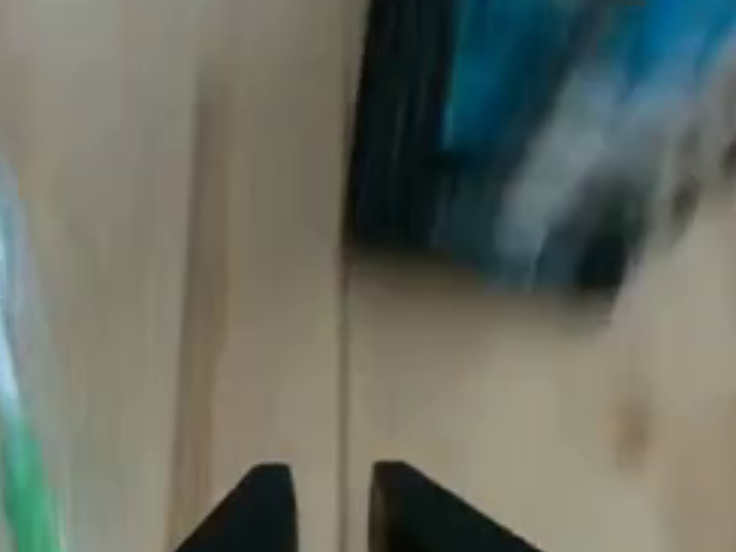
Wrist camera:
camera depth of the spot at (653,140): 9.4 inches
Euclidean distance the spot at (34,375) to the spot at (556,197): 5.6 inches
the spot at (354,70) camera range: 11.9 inches
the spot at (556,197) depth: 10.1 inches
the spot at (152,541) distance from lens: 9.7 inches
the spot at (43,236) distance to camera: 10.4 inches
